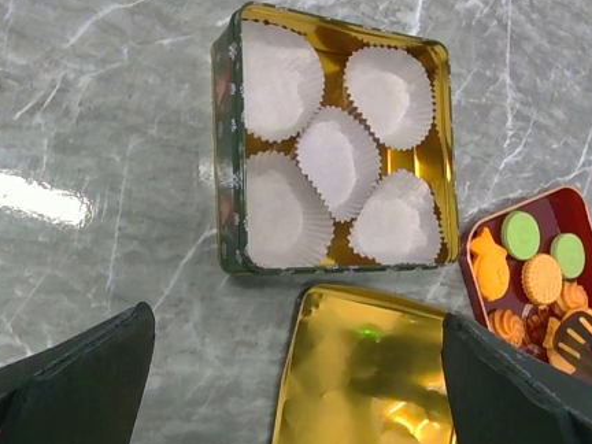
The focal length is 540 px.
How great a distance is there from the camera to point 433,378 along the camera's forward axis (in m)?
0.434

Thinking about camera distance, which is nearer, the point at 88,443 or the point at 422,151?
the point at 88,443

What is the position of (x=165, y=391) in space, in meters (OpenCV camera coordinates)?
(-0.085, 0.110, 0.344)

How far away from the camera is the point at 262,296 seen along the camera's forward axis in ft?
1.246

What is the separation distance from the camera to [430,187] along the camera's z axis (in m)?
0.422

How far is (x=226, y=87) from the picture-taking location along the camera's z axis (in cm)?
35.5

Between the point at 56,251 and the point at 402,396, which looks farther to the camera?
the point at 402,396

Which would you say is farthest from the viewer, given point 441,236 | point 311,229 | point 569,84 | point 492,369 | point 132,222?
point 569,84

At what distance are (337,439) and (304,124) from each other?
0.761 feet

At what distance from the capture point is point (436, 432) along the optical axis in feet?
1.410

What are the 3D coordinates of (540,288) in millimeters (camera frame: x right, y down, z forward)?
(226, 61, 483)

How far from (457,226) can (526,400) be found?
0.336 meters

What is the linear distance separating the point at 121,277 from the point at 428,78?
0.276 metres

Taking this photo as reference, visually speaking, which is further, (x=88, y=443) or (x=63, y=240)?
(x=63, y=240)

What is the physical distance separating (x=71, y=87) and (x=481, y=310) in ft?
1.162

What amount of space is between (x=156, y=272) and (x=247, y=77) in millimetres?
144

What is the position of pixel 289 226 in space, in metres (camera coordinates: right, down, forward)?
(-0.004, 0.004, 0.377)

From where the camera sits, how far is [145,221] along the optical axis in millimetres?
352

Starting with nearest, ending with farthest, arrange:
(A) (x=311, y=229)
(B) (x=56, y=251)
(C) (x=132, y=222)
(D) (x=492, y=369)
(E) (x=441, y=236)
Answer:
(D) (x=492, y=369)
(B) (x=56, y=251)
(C) (x=132, y=222)
(A) (x=311, y=229)
(E) (x=441, y=236)

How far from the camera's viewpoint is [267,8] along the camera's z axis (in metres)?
0.353

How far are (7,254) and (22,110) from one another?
3.39 inches

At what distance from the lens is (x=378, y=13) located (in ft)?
1.492

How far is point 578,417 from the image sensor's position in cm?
7.4
